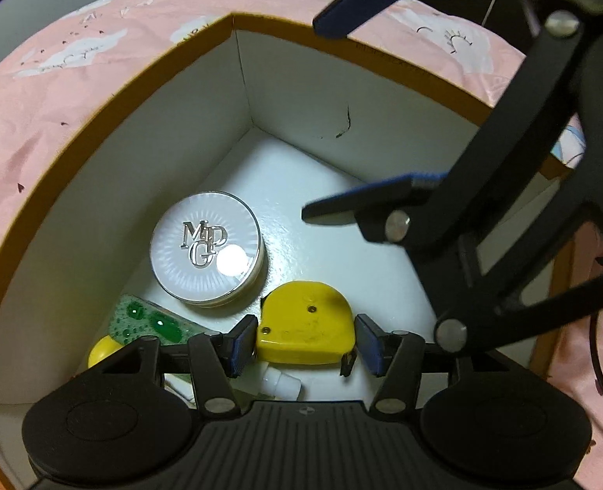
Prompt: Can you tell how far the spot at pixel (190, 221) is from the camera?
(1) 17.0 centimeters (2) 28.2 centimeters (3) 77.1 centimeters (4) 46.6 centimeters
Response: 1

Prompt: Can you tell how far the spot at pixel (217, 287) is from the camera?
(1) 8.5 centimeters (2) 15.8 centimeters (3) 4.6 centimeters (4) 2.5 centimeters
Response: 2

Prompt: Can you tell how far the spot at pixel (81, 145) is from the camera?
(1) 40.2 centimeters (2) 79.5 centimeters (3) 20.4 centimeters (4) 10.3 centimeters
Response: 4

Prompt: Can you tell how far the spot at pixel (365, 267) is from the camera?
(1) 35.2 centimeters (2) 18.7 centimeters (3) 9.9 centimeters
Response: 2

Prompt: Can you tell how far the spot at pixel (501, 71) is from the camera?
(1) 11.9 centimeters (2) 25.8 centimeters
Response: 2

Prompt: Can you tell how far the spot at pixel (338, 92) is from the camera?
(1) 15.8 centimeters (2) 8.2 centimeters
Response: 1

Prompt: Find the distance between the spot at pixel (306, 344) and the camera.
(1) 8.2 centimeters (2) 13.1 centimeters
Response: 2

Prompt: Kindly provide the distance between the spot at pixel (365, 267) and the spot at pixel (306, 344).
(1) 4.3 centimeters (2) 7.5 centimeters (3) 1.4 centimeters (4) 2.4 centimeters
Response: 2

